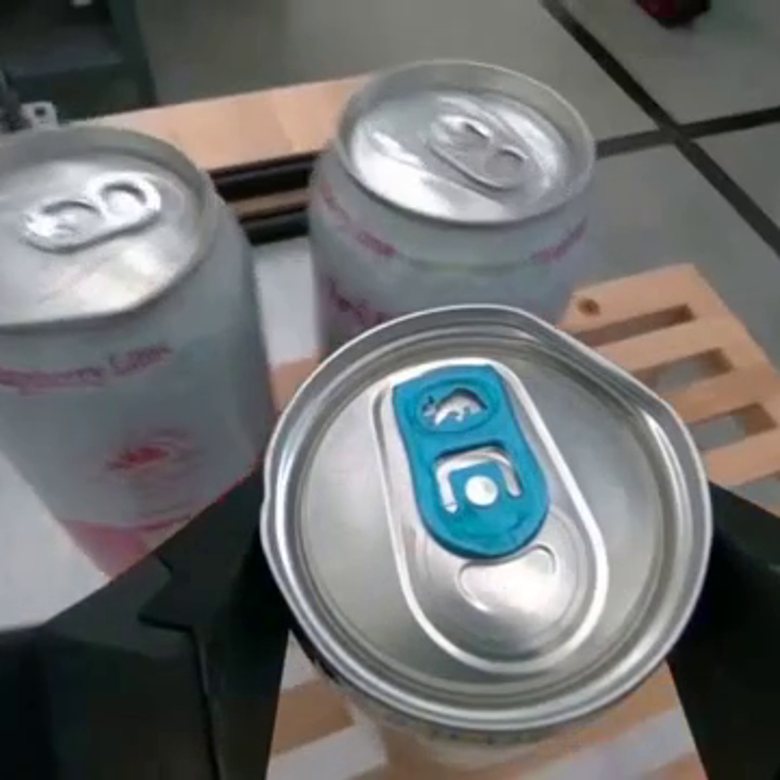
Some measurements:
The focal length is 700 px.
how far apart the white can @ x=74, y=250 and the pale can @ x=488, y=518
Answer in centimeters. 8.8 cm.
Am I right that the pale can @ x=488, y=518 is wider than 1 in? Yes.
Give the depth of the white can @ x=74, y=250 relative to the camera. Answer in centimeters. 12.2 cm.
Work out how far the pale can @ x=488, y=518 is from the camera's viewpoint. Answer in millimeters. 82 mm.
